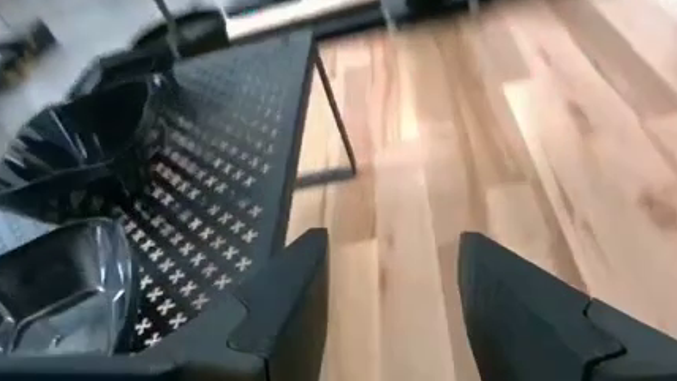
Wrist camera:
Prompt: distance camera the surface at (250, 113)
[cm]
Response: 31.7 centimetres

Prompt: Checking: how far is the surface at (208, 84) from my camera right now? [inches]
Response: 14.5 inches

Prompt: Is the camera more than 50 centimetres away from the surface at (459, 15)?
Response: yes

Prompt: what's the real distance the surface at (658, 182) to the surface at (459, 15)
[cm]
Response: 36.7 centimetres

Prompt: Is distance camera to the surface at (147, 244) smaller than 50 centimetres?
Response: yes

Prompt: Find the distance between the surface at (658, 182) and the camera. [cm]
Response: 35.3 centimetres

